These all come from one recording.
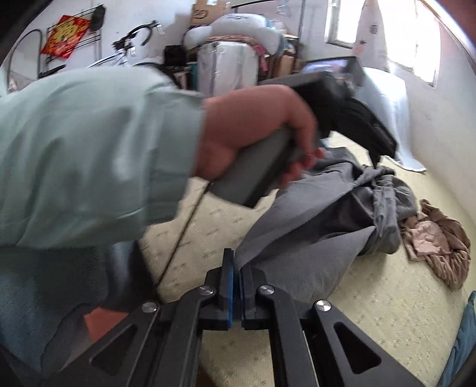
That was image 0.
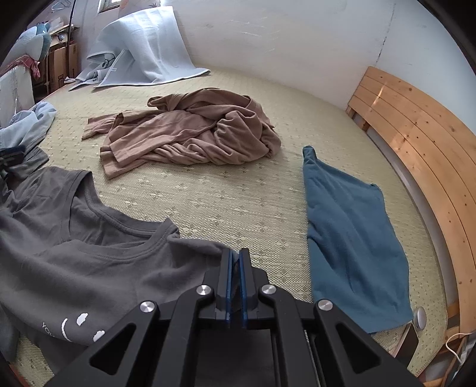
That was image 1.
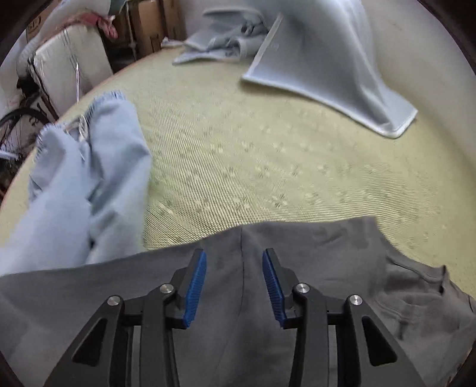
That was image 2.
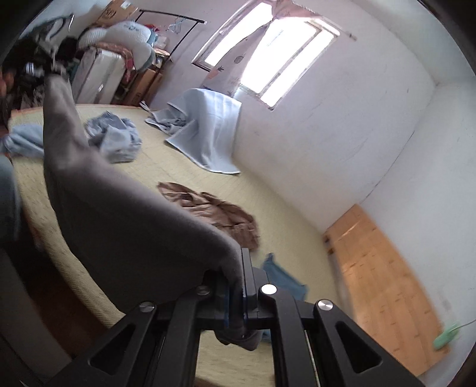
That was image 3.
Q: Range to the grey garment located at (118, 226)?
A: It's 9.2 centimeters away.
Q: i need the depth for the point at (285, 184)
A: I'd say 157.7 centimeters.
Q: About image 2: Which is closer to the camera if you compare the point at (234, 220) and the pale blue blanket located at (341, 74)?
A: That's the point at (234, 220).
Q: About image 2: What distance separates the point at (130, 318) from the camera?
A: It's 5.9 centimeters away.
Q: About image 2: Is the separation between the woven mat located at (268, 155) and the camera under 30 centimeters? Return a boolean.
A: true
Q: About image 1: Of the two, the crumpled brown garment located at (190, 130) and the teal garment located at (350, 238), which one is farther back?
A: The crumpled brown garment, I'd say.
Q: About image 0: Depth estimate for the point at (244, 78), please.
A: Around 104.4 centimeters.
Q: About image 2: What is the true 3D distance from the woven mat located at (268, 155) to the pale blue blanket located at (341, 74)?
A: That's roughly 29.3 centimeters.
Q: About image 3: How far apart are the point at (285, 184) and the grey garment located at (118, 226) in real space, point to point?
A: Roughly 158.5 centimeters.
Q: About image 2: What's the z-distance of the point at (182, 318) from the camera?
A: Maybe 6.1 centimeters.
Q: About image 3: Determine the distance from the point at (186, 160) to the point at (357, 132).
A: Around 142.1 centimeters, point to point.
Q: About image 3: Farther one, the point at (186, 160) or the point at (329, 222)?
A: I think the point at (329, 222).
